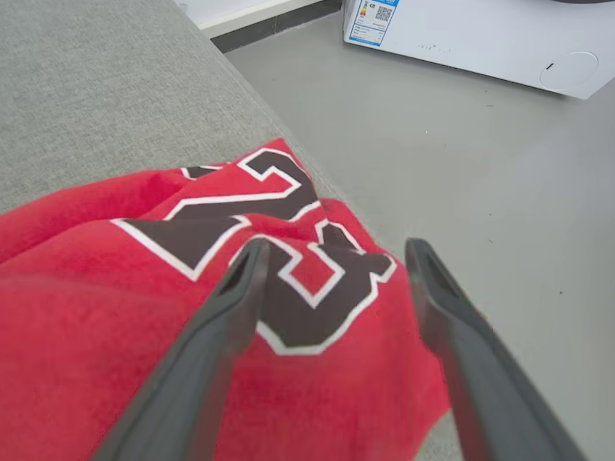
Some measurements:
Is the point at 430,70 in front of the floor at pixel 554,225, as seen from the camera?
No.
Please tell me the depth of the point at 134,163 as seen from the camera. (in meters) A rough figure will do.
That's 0.16 meters.
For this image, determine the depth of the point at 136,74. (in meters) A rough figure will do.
The depth is 0.19 meters.
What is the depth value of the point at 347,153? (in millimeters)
Maybe 565 millimeters.
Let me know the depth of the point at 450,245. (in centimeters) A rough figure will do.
About 52 centimeters.
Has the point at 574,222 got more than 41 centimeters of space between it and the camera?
Yes.
